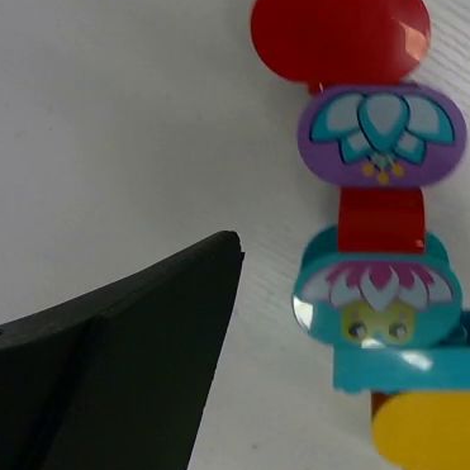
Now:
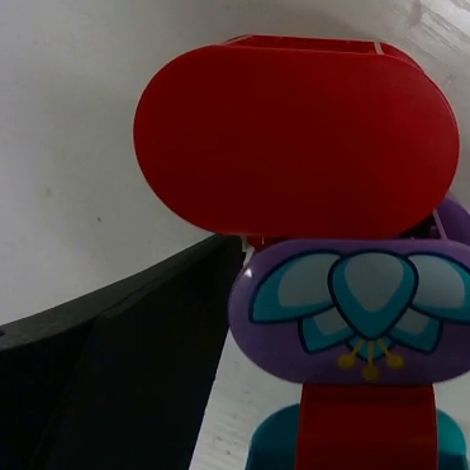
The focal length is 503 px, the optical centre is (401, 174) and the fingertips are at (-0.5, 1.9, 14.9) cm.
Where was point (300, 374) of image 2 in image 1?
[340, 179]
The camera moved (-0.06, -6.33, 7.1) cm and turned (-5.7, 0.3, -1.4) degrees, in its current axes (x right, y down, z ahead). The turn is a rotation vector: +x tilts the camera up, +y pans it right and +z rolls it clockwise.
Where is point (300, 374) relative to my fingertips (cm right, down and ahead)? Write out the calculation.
Match in image 1: (340, 179)
Lens distortion: small
Corrected for the turn = (340, 179) rotated by (5.7, -0.3, 1.4) degrees = (338, 127)
Disparity in y = 127 - 374 = -247 px
Pixels from centre = 127 - 174 = -47 px
Depth = (focal length * move down - pixels from centre * move ahead) / disparity = (503 * (-6.33) - (-47) * 7.1) / (-247) = (-3183.99 - (-333.7)) / (-247) = -2850.29 / (-247) = 11.5 cm
Right of the camera = (x - centre x) * depth / focal length = (300 - 401) * 11.5 / 503 = -2.3 cm
Down from the camera = (y - centre y) * depth / focal length = (374 - 174) * 11.5 / 503 = 4.6 cm
Offset = (right, down, depth) - fingertips = (-2.3, 4.6, 11.5) - (-0.5, 1.9, 14.9) = (-1.8, 2.7, -3.4) cm
Between the fingers? maybe
